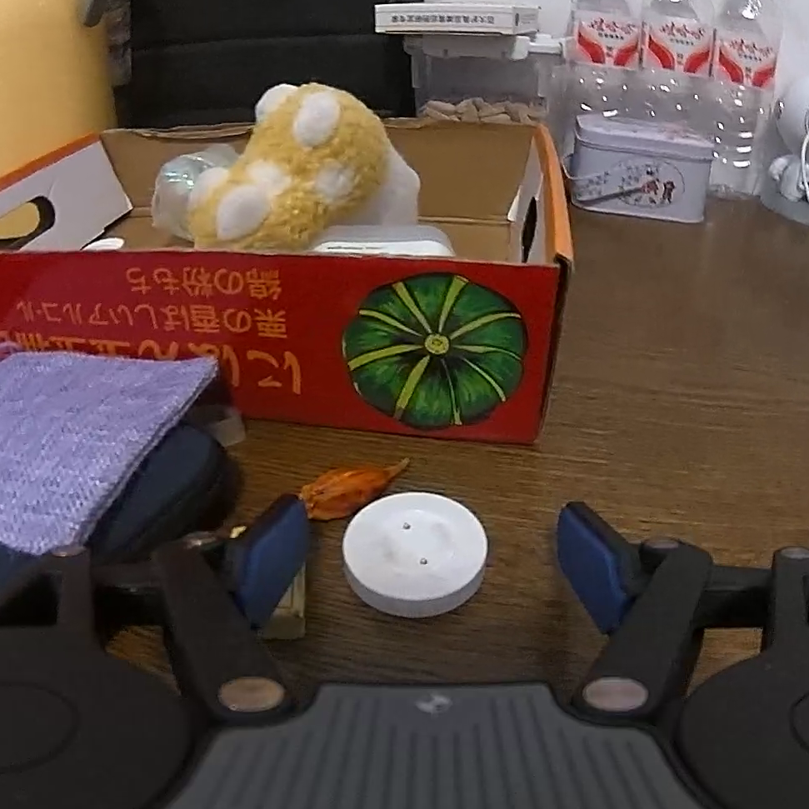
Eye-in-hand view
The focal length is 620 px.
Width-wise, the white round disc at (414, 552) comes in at 3.9 centimeters.
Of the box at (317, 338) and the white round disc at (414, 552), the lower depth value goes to the white round disc.
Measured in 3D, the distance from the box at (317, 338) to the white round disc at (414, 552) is 7.6 centimeters.
